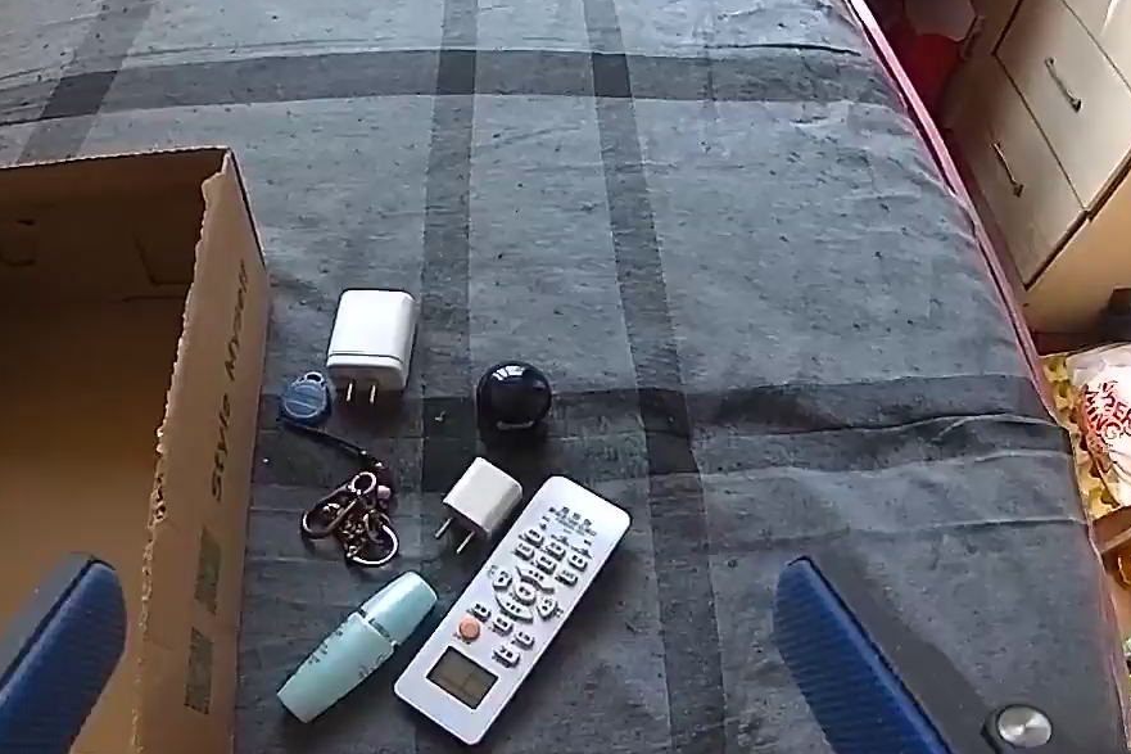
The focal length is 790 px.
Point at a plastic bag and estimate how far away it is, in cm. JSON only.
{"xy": [1123, 434], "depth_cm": 86.5}
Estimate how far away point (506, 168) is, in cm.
51.5
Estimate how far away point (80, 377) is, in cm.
42.9
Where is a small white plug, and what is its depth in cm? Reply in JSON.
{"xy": [375, 324], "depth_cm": 42.7}
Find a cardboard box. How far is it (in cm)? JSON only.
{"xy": [39, 375], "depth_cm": 42.9}
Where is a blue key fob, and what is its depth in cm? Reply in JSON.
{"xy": [303, 400], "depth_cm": 42.0}
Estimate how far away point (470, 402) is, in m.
0.42
